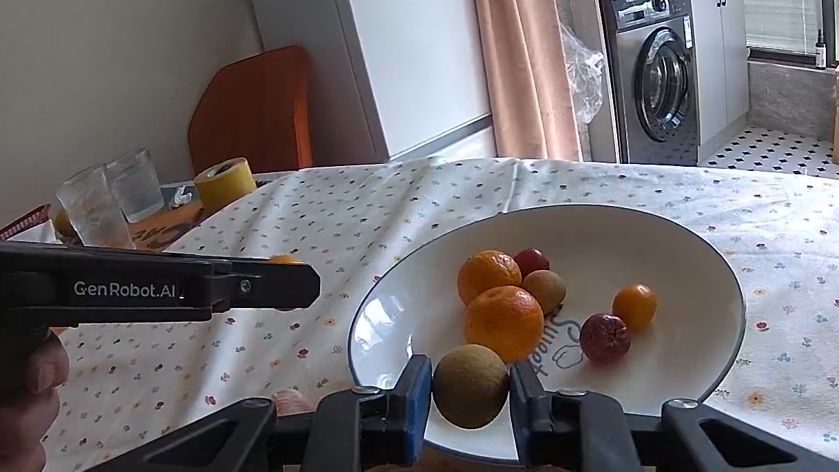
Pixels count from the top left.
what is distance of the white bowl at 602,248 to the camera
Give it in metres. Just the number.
0.326
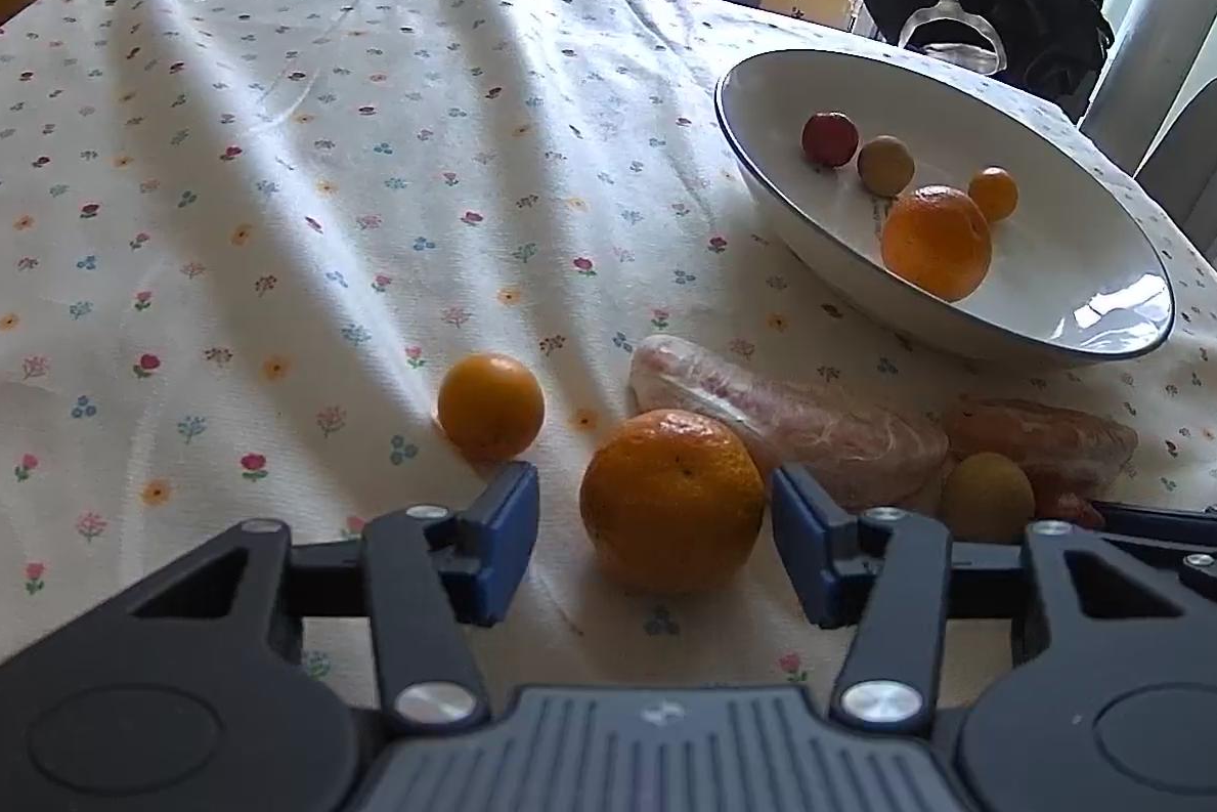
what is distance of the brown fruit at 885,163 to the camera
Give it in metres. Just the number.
0.313
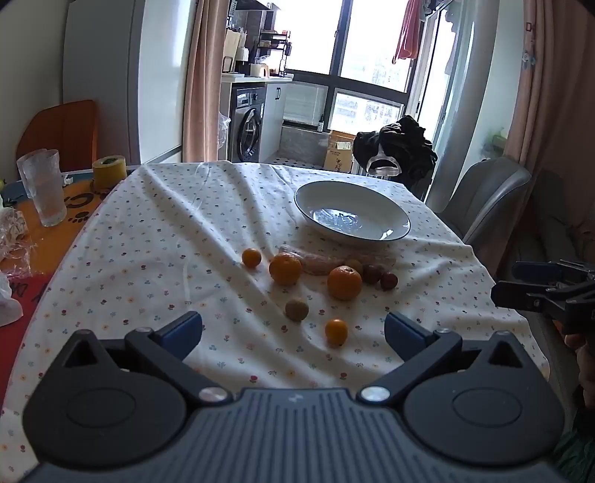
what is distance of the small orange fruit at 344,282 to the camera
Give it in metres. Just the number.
0.325
